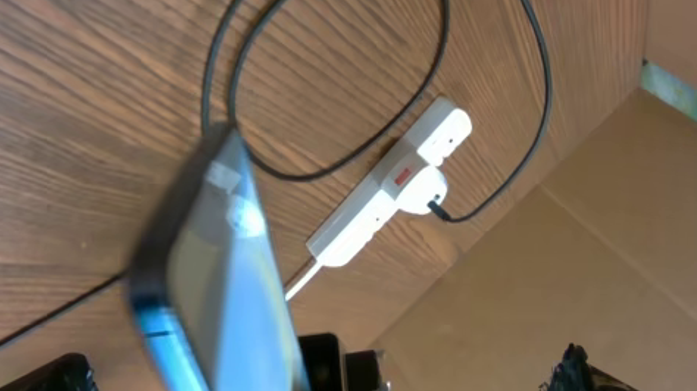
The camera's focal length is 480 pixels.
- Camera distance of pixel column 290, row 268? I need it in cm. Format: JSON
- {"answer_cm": 51.5}
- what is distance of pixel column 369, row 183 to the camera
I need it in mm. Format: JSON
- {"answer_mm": 475}
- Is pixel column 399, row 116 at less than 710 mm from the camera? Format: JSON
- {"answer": true}
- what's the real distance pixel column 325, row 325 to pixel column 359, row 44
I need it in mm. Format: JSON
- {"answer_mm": 441}
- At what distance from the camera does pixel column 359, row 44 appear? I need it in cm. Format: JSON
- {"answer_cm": 35.7}
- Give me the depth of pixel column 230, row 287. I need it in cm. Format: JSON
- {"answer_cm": 10.2}
